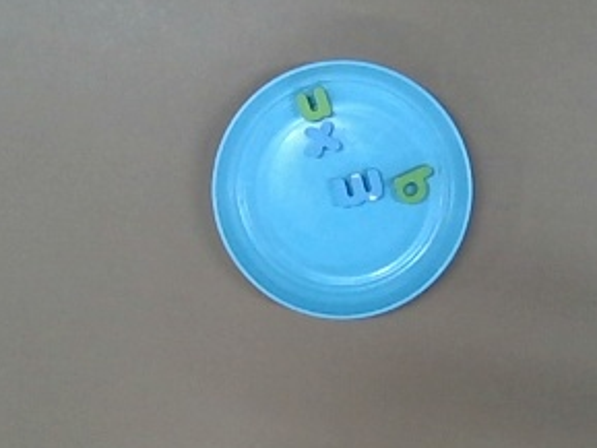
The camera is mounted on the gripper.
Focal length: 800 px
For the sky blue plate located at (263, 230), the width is 0.202 metres.
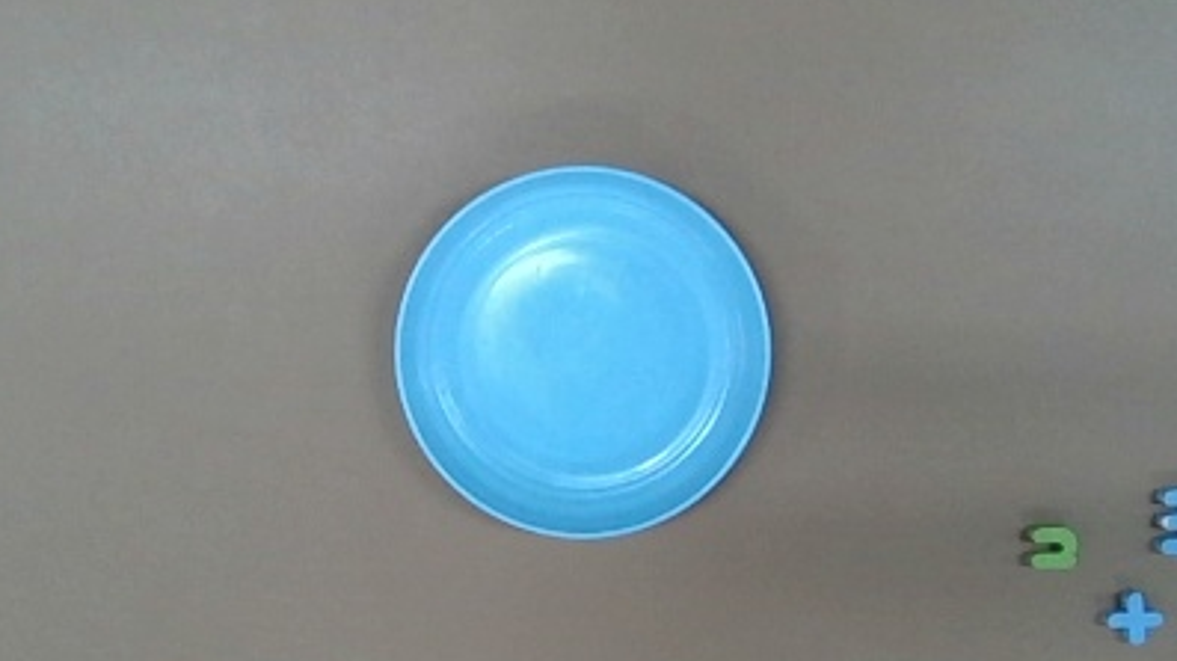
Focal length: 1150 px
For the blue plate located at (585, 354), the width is 0.201 metres.
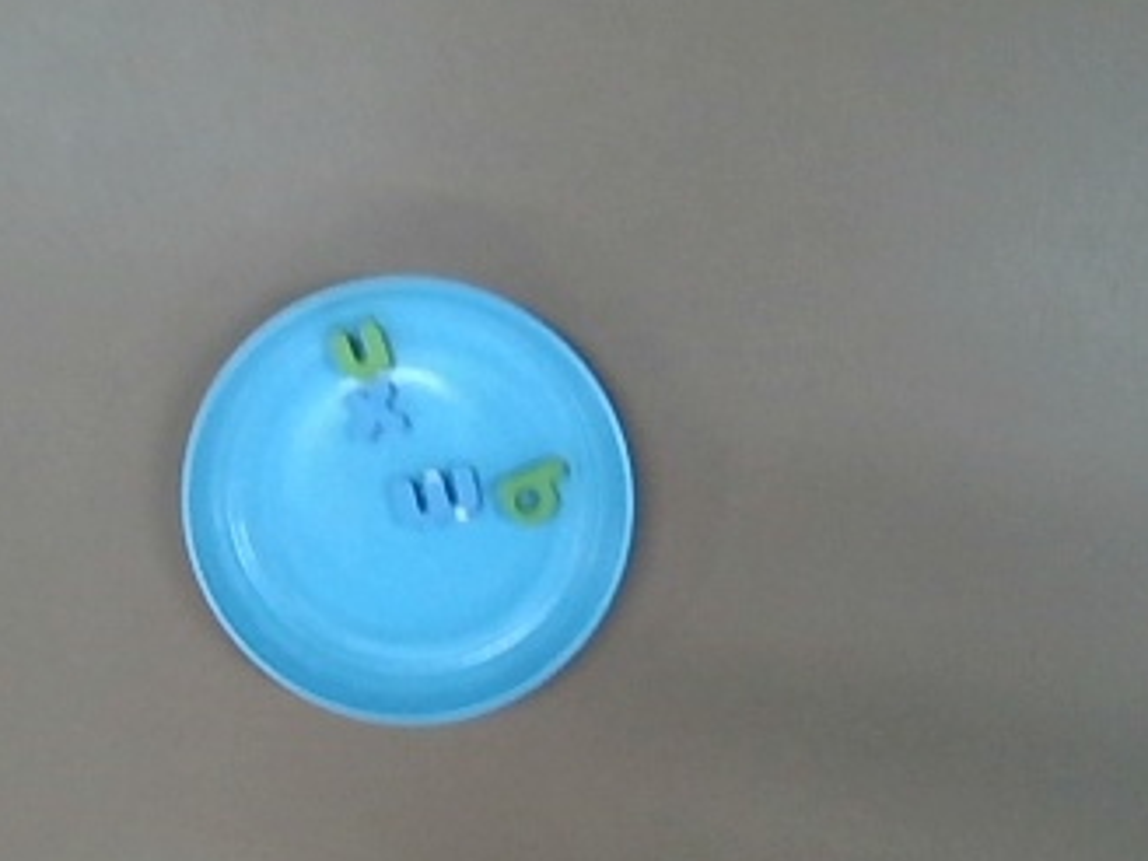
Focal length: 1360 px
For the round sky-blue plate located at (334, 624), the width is 0.201 metres.
